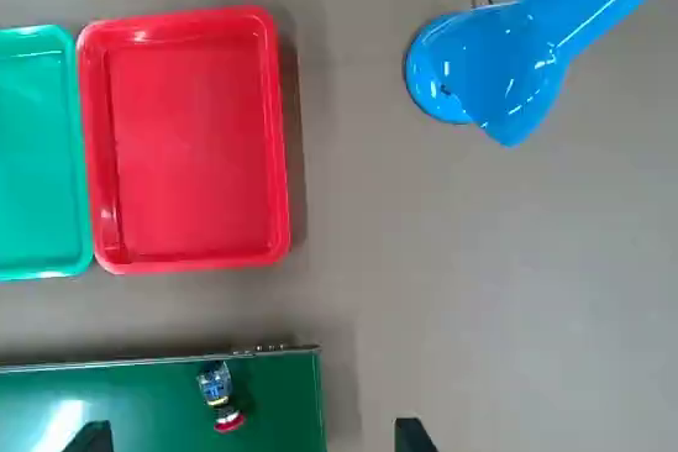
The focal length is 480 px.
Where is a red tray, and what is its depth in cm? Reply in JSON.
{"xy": [182, 110], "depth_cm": 64.4}
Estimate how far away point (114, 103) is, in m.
0.650
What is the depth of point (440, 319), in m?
0.640
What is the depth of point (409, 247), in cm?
63.7
